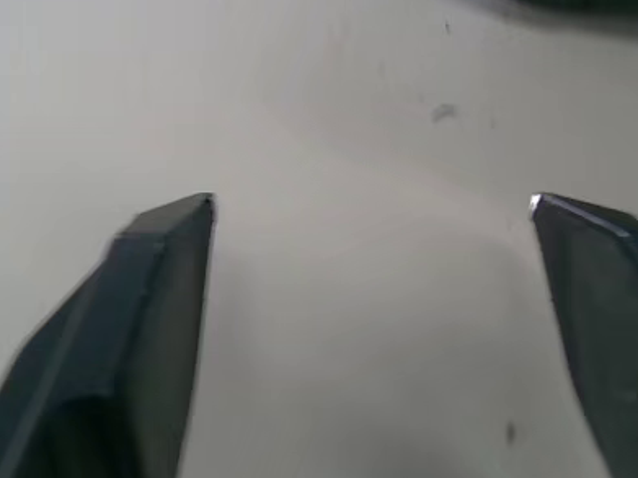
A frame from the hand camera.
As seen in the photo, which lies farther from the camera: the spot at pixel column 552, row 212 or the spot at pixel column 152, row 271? The spot at pixel column 552, row 212
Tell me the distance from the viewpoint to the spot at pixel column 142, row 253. About 0.074 m
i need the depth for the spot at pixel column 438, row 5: About 0.156 m
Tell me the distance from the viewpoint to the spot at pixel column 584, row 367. About 0.084 m
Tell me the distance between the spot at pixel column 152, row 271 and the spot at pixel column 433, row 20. About 0.110 m
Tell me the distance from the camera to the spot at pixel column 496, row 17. About 0.151 m
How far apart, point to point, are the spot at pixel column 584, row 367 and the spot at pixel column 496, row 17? About 0.098 m
